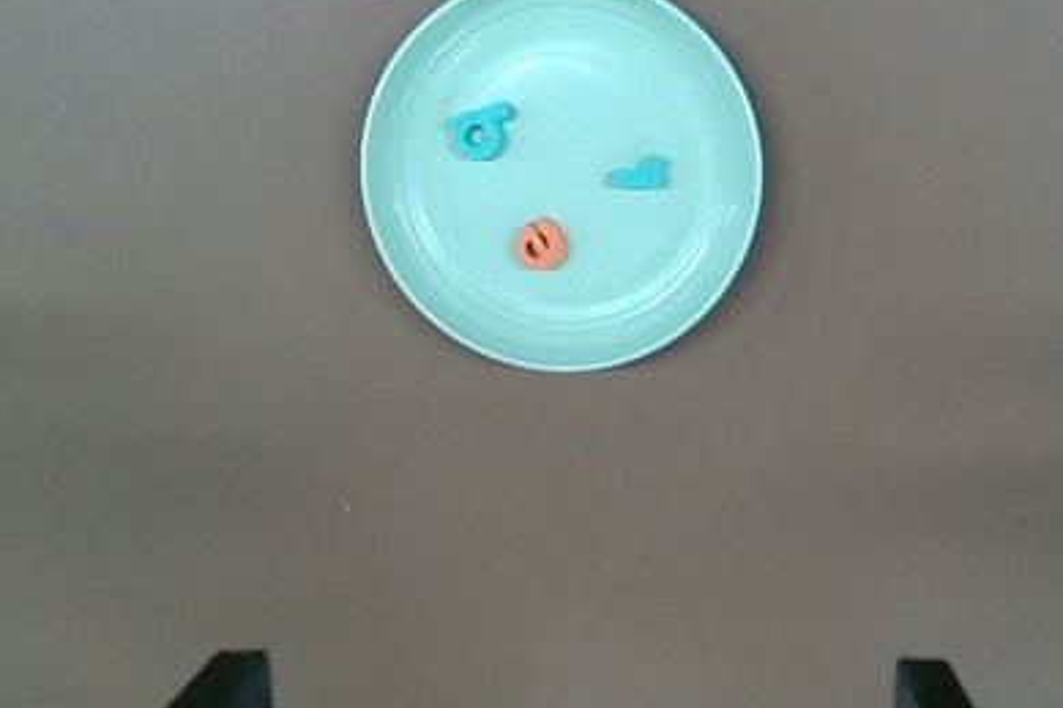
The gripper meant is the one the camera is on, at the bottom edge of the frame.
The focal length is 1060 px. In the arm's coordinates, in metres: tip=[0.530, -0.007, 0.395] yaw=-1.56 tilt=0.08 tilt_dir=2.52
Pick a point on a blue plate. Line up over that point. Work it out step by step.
Blue plate: pixel (621, 143)
Where the gripper would land: (669, 277)
Error right in the image ≈ -0.023 m
Error up in the image ≈ 0.068 m
Image right, in the arm's axes = (cos(yaw), sin(yaw)) = (cos(-1.56), sin(-1.56)) = (0.011, -1.000)
Image up, in the arm's axes = (-sin(yaw), cos(yaw)) = (1.000, 0.011)
Move = error right * image right + error up * image up = -0.023 * (0.011, -1.000) + 0.068 * (1.000, 0.011) = (0.068, 0.024) m
New position = tip + move = (0.530, -0.007) + (0.068, 0.024) = (0.598, 0.017) m
Length of the move = sqrt(0.068^2 + 0.024^2) = 0.072 m
Lined up before the move (within 0.02 m)? 0.072 >= 0.02, so no
